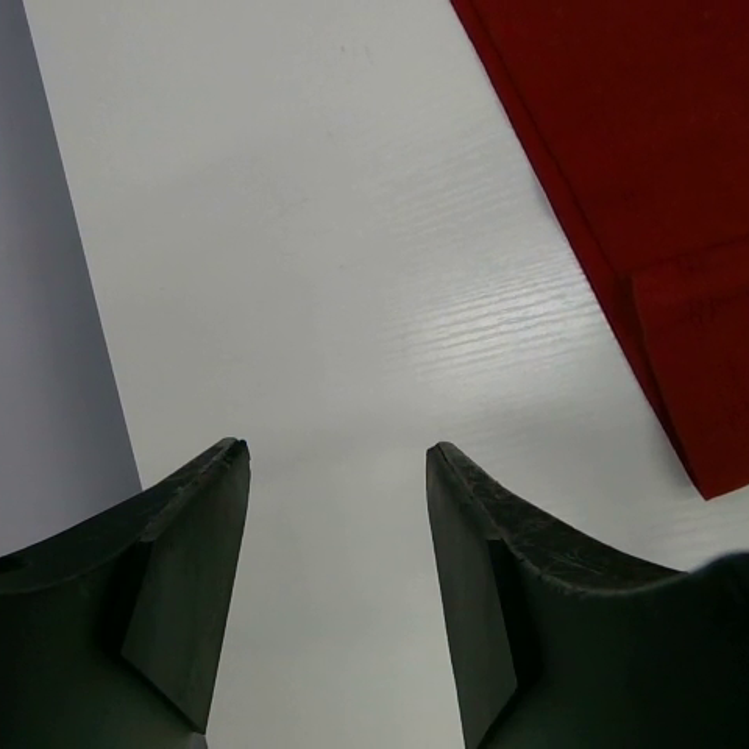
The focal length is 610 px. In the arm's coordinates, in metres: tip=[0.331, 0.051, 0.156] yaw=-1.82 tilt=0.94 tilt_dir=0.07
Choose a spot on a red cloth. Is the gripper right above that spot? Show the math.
Red cloth: at (682, 125)
Spot straight below the gripper: (466, 414)
Offset right in the picture ~ 0.088 m
Offset up in the picture ~ 0.113 m
Picture right, in the arm's axes = (cos(yaw), sin(yaw)) = (cos(-1.82), sin(-1.82)) = (-0.247, -0.969)
Picture up, in the arm's axes = (-sin(yaw), cos(yaw)) = (0.969, -0.247)
Move = offset right * picture right + offset up * picture up = 0.088 * (-0.247, -0.969) + 0.113 * (0.969, -0.247) = (0.088, -0.113) m
Target = tip + move = (0.331, 0.051) + (0.088, -0.113) = (0.419, -0.062) m
Distance to move = sqrt(0.088**2 + (-0.113)**2) = 0.143 m
Lined up (within 0.02 m)? 0.143 >= 0.02, so no
